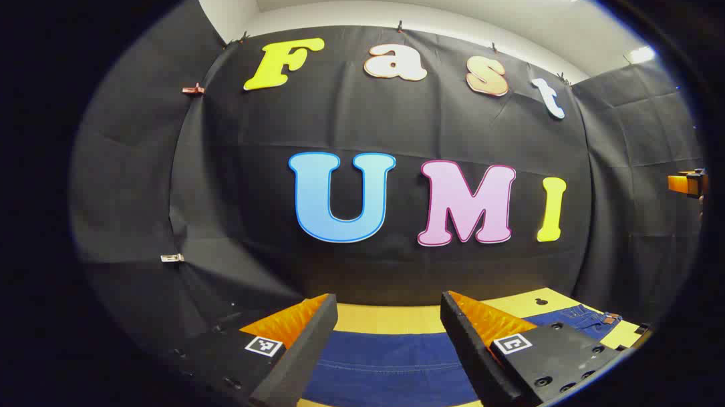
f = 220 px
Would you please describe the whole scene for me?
This is a wide, fisheye view of colourful letters spelling "Fast UMI" on a black fabric backdrop. Two gripper fingers with orange parts and square black-and-white markers reach in from the bottom. Between and beyond them is a blue and yellow surface.
How long would a straight line from the point seen at (x=387, y=317) to the spot at pixel (x=270, y=275) be? Give it in cm.
about 46.2 centimetres
In this picture, how far from the camera is the point seen at (x=387, y=317)? Give it in cm.
about 67.3 centimetres
Not the pixel distance, the real one: how far is the spot at pixel (x=492, y=201) from the spot at pixel (x=351, y=209)? Give it in cm.
about 43.0 centimetres
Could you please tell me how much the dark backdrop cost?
I'm sorry, but the photo doesn't show what the backdrop cost.
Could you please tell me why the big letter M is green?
It's actually pink.
